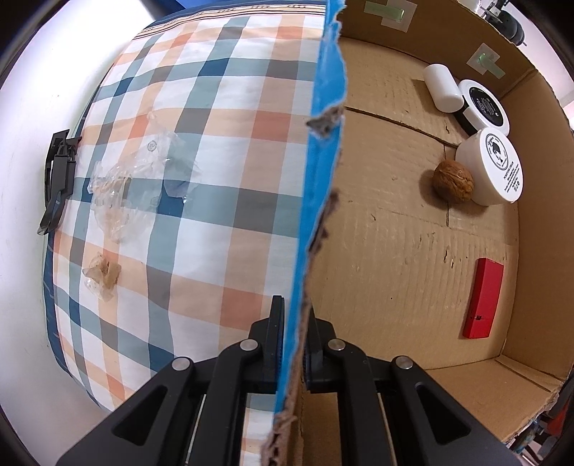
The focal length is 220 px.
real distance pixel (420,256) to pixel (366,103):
15 cm.
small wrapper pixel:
(100,274)
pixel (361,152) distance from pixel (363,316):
14 cm.
